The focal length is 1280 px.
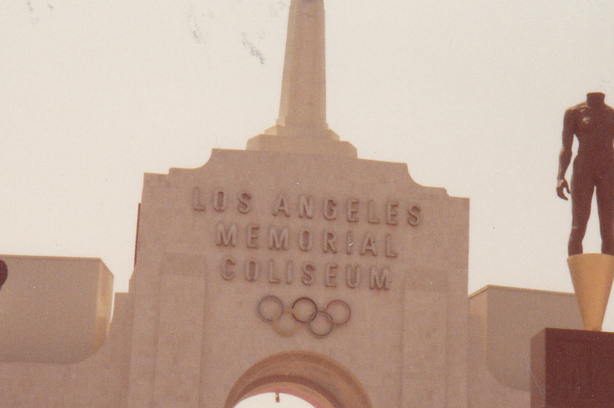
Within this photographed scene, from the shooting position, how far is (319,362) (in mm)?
35944

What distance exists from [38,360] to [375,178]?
12525mm

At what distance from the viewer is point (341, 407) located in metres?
38.5

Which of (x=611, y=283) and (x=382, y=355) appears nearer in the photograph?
(x=611, y=283)

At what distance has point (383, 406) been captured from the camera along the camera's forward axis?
1361 inches

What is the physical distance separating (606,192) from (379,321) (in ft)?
68.8

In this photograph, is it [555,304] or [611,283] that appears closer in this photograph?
[611,283]

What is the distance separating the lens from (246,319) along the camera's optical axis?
35.0 meters

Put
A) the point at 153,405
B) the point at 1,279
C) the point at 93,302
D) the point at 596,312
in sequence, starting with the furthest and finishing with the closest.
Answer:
the point at 93,302 > the point at 153,405 > the point at 596,312 > the point at 1,279

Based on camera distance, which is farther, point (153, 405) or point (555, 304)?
point (555, 304)

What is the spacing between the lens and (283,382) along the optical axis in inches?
1548

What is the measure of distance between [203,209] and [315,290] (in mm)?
3806

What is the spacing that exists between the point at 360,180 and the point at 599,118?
21371 mm

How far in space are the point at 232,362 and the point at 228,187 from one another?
4.82m

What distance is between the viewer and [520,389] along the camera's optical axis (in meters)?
39.1

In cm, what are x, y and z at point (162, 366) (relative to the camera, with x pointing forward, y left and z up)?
(3445, 387, -436)

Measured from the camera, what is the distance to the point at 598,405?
1283 cm

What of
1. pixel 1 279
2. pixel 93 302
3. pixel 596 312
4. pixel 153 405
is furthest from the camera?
pixel 93 302

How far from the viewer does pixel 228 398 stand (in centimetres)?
3612

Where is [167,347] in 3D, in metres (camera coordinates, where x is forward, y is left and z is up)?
(34.59, 3.74, -3.86)

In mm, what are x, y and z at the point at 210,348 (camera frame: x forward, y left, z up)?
(34881, 2606, -3922)

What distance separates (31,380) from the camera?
3520 centimetres

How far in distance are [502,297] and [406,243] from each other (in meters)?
7.12
